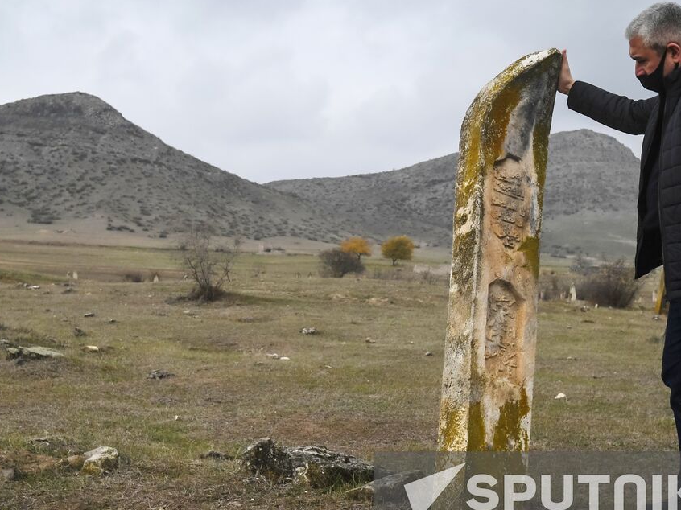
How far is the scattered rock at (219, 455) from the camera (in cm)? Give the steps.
Edges: (200, 455), (234, 457)
Actual size ~ 26.2 cm
Size in pixels = sqrt((234 - 200)**2 + (457 - 455)**2) = 34 px
Focal length ~ 820 px
Distance from the camera = focal length * actual size / size in pixels = 820 * 26.2 / 34 = 631.9 cm
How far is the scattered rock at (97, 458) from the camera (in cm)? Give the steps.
Edges: (83, 460), (118, 460)
Actual size ~ 24.3 cm
Size in pixels = 118 - 83 = 35 px
Distance from the camera = focal length * actual size / size in pixels = 820 * 24.3 / 35 = 569.3 cm
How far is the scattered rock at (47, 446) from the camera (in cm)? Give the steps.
Edges: (27, 445), (72, 445)
Actual size ~ 36.0 cm
Size in pixels = 72 - 27 = 45 px
Distance from the camera = focal length * actual size / size in pixels = 820 * 36.0 / 45 = 656.0 cm
